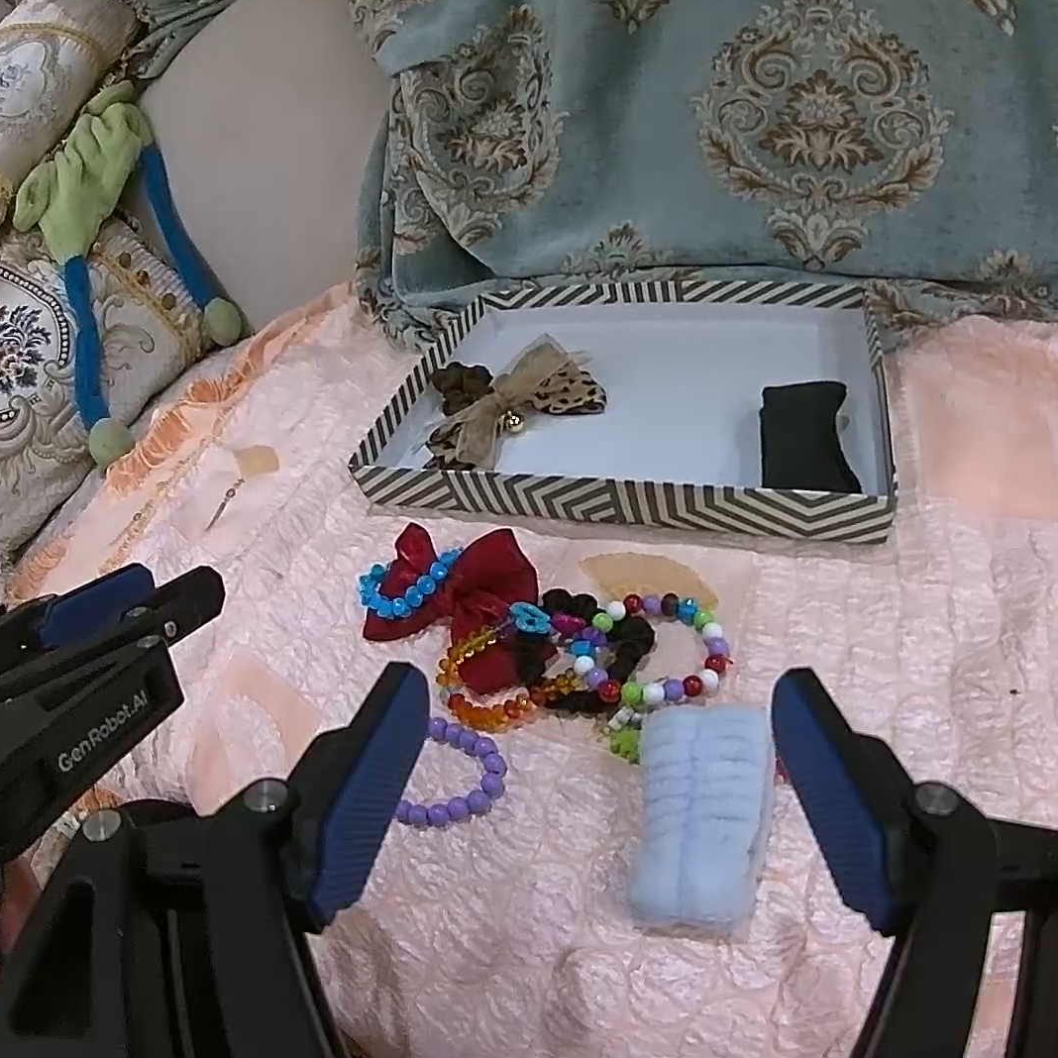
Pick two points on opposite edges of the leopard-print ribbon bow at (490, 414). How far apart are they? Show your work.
Real size ≈ 11.9 cm
Opposite edges: (428, 446), (582, 368)
Size in pixels = √((582 - 428)² + (446 - 368)²) = 173 px
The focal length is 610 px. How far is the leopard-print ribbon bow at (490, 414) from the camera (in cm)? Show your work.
Distance = focal length · real size / size in pixels = 610 · 11.9 / 173 = 42.0 cm
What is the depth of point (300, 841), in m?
0.07
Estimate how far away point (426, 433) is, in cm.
43.3
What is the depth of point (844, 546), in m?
0.30
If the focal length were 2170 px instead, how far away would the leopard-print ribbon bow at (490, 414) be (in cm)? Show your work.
Distance = focal length · real size / size in pixels = 2170 · 11.9 / 173 = 149.3 cm
